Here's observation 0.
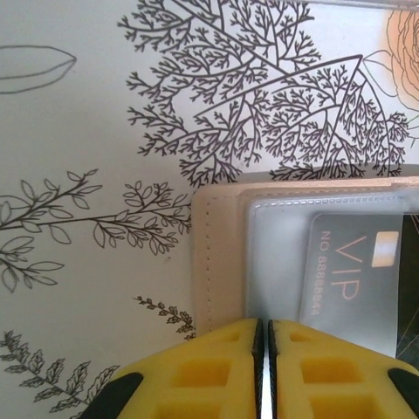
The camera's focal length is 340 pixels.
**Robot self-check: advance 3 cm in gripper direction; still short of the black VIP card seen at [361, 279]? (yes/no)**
no

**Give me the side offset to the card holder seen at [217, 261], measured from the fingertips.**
1.3 cm to the left

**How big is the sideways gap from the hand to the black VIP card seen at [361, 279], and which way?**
2.9 cm to the right

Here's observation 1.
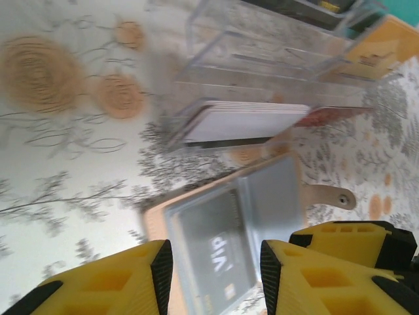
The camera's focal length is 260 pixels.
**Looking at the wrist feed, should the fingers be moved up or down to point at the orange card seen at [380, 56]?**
up

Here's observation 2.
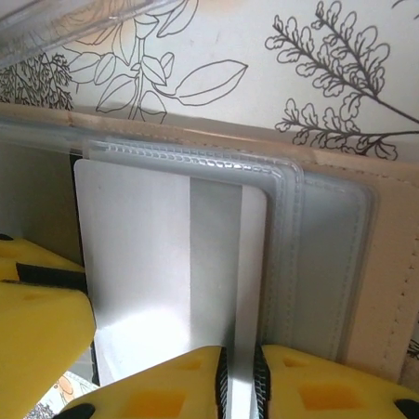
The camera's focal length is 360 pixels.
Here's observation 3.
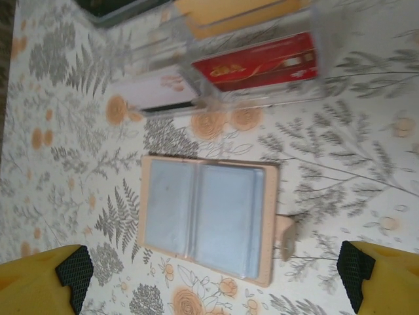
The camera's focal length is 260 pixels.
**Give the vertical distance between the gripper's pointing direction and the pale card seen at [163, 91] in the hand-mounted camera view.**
2.5 cm up

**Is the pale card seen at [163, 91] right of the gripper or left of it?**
left

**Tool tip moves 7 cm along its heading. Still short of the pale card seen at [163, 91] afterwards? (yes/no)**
yes

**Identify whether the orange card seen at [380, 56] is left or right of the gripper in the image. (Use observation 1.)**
right

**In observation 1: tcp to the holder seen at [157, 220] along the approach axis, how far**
roughly 6.3 cm

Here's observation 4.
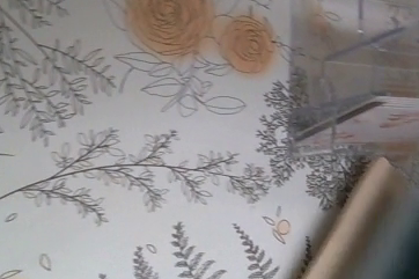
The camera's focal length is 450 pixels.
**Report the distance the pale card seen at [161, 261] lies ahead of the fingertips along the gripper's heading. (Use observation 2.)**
roughly 1.2 cm

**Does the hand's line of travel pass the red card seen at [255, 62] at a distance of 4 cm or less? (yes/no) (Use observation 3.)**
no

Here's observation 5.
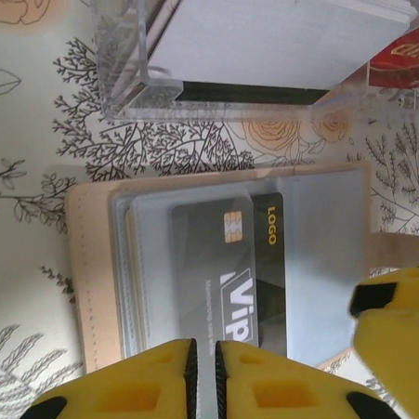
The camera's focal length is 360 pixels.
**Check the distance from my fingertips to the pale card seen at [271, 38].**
roughly 9.0 cm

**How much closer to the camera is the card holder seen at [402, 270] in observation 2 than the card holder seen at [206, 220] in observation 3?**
17.4 cm

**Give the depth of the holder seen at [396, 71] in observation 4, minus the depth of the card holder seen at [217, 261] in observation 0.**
16.5 cm

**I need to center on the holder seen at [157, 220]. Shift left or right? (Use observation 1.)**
left

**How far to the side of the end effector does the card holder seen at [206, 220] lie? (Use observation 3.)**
0.5 cm to the left

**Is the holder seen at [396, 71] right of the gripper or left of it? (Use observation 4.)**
right

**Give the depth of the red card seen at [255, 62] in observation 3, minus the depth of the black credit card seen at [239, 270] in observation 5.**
5.0 cm

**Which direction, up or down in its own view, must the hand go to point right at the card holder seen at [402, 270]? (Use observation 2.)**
up

